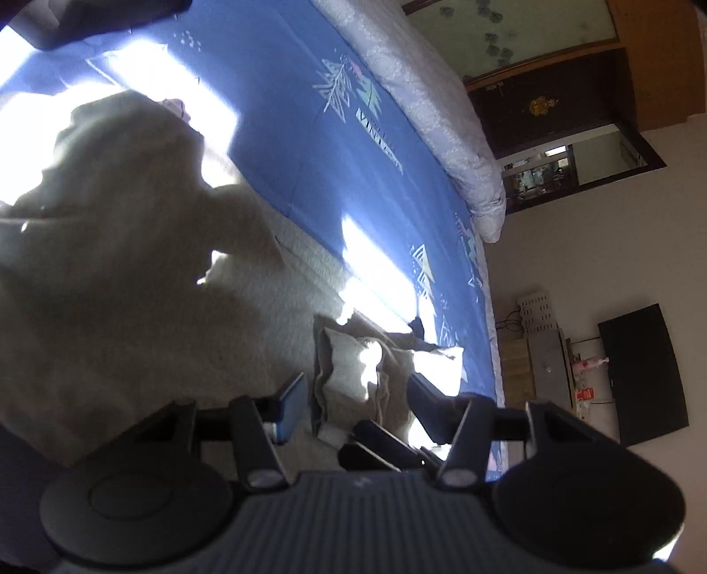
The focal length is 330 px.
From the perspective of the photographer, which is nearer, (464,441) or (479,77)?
(464,441)

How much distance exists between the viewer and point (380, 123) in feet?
1.965

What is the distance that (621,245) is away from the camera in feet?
5.117

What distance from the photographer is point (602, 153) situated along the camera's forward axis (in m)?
2.494

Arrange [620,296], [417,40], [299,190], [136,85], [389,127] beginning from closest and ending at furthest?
[136,85] → [299,190] → [389,127] → [417,40] → [620,296]

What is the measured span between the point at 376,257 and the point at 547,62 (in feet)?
7.573

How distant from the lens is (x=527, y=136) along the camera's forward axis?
7.802 feet

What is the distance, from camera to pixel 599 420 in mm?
1226

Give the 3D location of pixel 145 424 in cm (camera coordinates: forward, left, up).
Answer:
(7.2, 6.0, -3.3)

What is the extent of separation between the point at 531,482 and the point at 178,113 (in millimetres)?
307

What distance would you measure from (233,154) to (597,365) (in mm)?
1656

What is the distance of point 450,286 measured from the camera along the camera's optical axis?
684mm

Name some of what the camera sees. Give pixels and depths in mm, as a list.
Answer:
- dark screen (641, 375): 1146 mm
- cabinet (548, 367): 1240 mm
- blue bed sheet (301, 133): 349 mm

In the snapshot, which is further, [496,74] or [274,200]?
[496,74]

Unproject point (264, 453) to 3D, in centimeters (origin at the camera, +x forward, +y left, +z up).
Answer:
(6.6, 2.2, -3.3)

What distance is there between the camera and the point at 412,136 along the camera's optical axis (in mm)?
768

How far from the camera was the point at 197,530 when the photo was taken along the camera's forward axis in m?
0.041

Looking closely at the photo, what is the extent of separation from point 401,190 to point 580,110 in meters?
2.708
